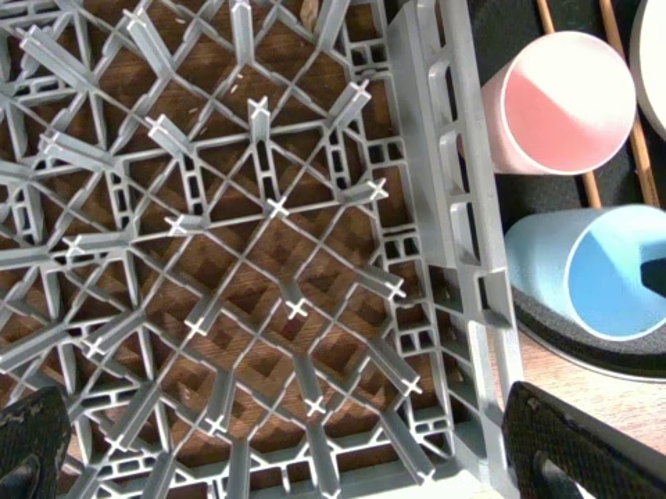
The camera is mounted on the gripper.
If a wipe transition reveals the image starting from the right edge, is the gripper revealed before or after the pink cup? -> after
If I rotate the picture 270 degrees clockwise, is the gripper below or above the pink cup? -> below
